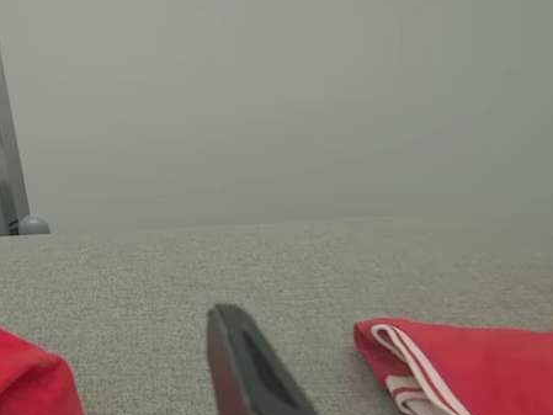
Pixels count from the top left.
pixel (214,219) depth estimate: 74.3 centimetres.
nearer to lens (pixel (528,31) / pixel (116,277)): Pixel (116,277).
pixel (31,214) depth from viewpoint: 71.2 centimetres.
